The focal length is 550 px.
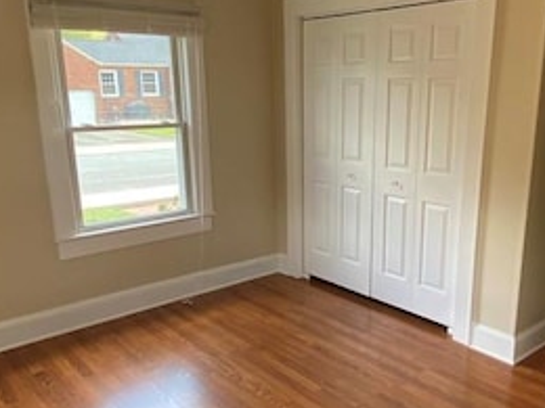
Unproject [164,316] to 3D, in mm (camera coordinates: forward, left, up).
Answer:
(3652, 685, -750)

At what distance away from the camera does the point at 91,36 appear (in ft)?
10.9

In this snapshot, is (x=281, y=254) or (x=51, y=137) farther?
(x=281, y=254)

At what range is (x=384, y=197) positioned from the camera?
358 cm

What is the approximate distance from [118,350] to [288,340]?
97cm

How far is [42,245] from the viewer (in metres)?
3.33

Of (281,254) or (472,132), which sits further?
(281,254)

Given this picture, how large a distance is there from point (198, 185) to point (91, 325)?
1139mm

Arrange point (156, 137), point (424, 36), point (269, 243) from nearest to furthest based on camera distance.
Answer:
point (424, 36), point (156, 137), point (269, 243)

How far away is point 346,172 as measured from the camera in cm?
381

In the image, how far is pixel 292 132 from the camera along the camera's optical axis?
13.4 feet

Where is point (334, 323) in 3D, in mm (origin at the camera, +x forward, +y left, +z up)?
(3488, -413, -775)

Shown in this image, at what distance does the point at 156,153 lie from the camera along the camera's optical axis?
3.70 m

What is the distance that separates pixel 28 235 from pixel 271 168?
1.77 m

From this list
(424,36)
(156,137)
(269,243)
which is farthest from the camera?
(269,243)

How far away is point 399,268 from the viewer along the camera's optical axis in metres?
3.57

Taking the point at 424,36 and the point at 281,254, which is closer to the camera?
the point at 424,36

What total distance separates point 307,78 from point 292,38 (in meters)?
0.29

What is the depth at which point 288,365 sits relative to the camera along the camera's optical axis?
298 cm

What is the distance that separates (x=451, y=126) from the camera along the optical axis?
3.07 meters

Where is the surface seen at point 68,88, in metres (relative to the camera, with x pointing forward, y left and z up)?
(3.27, 1.13, 0.64)

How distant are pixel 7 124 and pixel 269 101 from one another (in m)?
1.77

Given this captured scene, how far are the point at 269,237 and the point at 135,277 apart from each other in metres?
1.12
